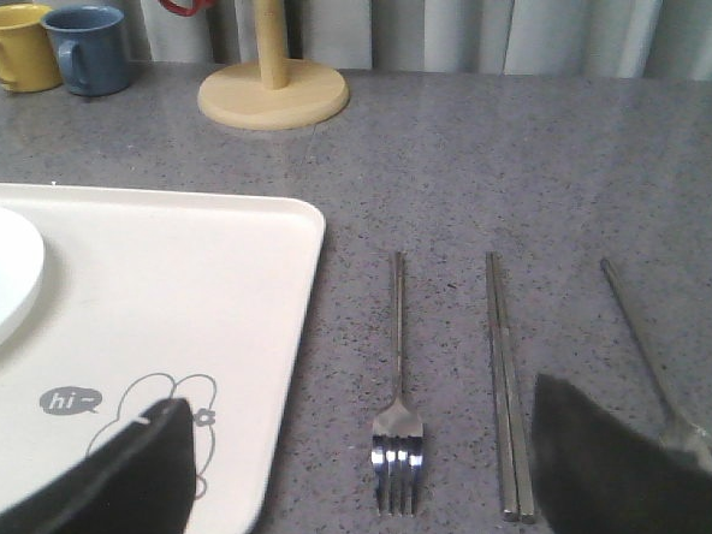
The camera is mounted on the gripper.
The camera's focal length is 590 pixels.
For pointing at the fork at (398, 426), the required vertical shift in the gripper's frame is down.
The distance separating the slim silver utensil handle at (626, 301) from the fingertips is 295 mm.
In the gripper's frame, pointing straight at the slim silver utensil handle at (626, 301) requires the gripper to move down.
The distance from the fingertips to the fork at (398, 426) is 185 mm.
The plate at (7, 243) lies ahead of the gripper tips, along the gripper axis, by 284 mm.
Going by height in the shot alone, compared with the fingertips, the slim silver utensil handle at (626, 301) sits higher.
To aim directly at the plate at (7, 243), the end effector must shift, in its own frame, down.
